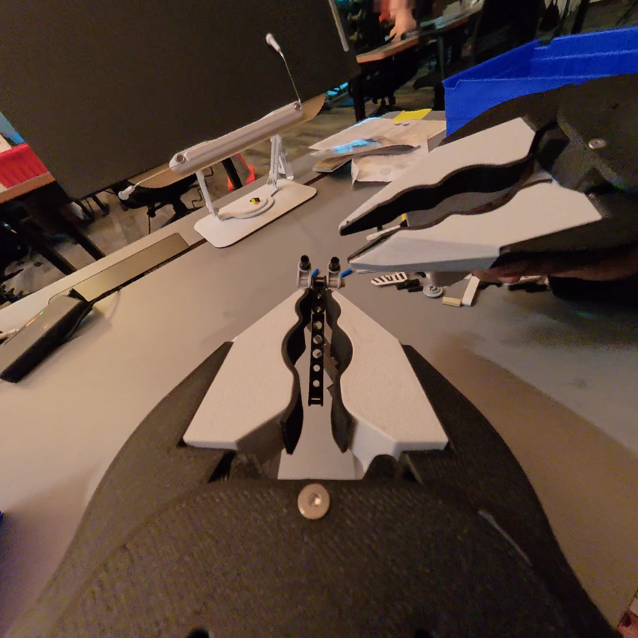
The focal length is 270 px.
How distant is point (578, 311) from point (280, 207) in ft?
1.485

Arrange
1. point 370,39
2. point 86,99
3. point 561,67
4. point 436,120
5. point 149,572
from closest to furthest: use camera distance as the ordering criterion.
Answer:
point 149,572
point 86,99
point 561,67
point 436,120
point 370,39

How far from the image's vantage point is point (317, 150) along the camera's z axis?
0.697m

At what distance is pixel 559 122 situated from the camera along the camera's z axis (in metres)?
0.127

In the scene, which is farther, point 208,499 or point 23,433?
point 23,433

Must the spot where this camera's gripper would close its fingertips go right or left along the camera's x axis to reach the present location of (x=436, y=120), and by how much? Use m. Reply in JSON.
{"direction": "right", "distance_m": 0.277}

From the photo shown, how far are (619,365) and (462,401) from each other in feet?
0.701

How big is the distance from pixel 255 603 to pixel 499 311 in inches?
10.91

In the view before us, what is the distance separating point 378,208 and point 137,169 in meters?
0.363

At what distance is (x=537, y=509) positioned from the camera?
5.3 centimetres

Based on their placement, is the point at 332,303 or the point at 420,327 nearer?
the point at 332,303

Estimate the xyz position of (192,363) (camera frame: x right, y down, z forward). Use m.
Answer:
(-0.141, 0.049, 0.298)

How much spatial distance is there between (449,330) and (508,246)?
0.146m

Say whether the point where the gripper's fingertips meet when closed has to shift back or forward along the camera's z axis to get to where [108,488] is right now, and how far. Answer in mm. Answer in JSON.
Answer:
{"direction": "back", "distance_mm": 97}

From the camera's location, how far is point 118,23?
12.15 inches

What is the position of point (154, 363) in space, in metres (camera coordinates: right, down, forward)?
(-0.191, 0.052, 0.311)

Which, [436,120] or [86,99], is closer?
[86,99]

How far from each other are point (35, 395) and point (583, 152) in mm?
529

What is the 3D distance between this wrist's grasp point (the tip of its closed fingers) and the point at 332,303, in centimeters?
3.3

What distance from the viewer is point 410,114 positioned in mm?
704

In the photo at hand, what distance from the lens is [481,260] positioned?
0.118 m

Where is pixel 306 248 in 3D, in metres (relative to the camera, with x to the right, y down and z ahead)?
(-0.019, -0.106, 0.400)

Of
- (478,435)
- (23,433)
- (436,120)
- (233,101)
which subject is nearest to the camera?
(478,435)

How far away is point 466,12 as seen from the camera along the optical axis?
209.9 cm

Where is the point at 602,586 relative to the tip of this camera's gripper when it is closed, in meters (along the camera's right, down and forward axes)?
(0.138, 0.145, -0.022)

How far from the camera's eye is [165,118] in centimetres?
34.4

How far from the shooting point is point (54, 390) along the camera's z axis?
322 millimetres
